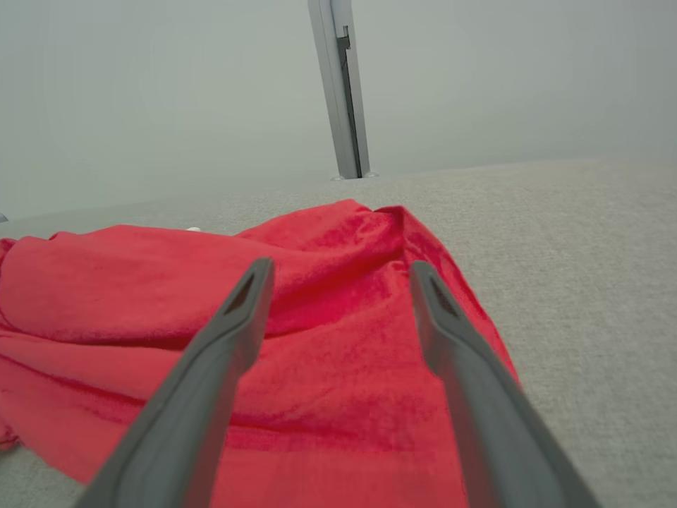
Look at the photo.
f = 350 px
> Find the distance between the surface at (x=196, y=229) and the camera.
33.9 centimeters
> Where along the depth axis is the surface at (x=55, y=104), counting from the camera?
70.0 centimeters
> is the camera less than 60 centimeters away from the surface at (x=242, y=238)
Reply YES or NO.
YES
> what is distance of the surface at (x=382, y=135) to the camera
64.1 centimeters
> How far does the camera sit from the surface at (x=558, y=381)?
16.2 centimeters
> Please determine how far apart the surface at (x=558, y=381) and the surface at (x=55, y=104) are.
95.5 centimeters
